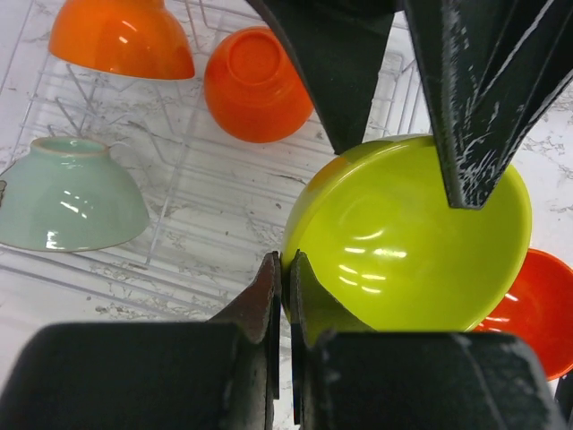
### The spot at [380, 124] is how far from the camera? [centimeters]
That's 36.6 cm.

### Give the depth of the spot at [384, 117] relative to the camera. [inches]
Close to 14.5 in.

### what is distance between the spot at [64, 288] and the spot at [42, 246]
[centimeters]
Around 14.5 cm, point to point.

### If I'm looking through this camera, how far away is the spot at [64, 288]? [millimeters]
I'd estimate 363 mm.

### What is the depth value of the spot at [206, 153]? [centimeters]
The spot at [206, 153] sits about 37.0 cm away.

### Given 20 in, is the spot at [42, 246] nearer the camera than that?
yep

